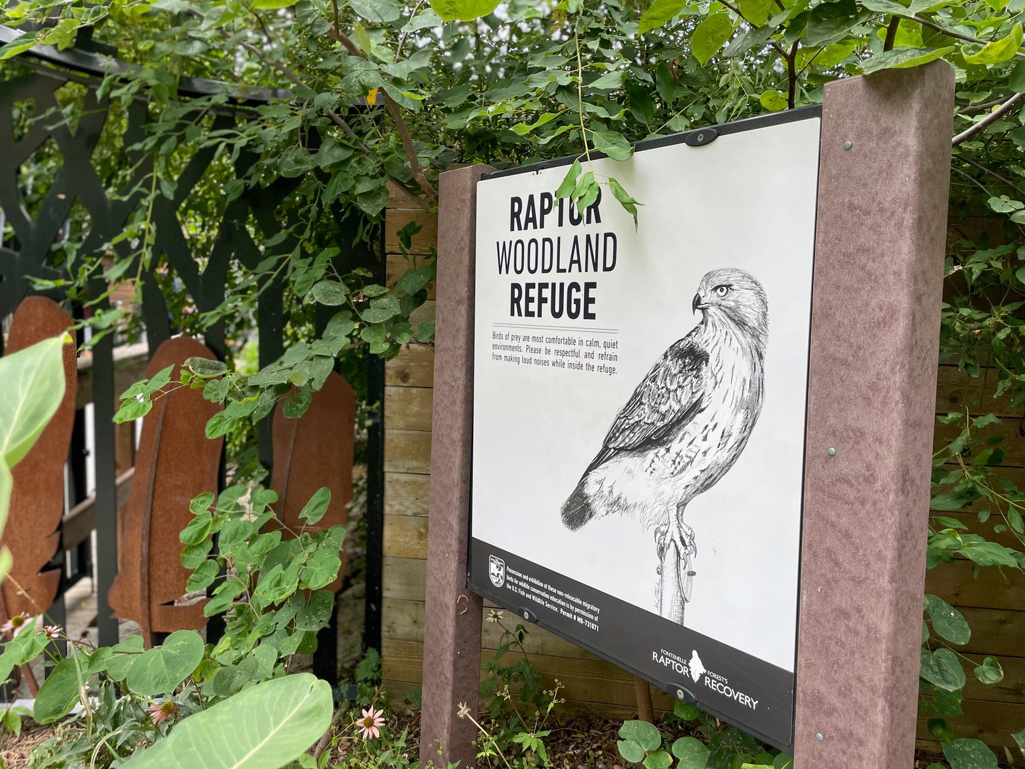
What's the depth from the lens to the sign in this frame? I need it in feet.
Around 3.8 feet.
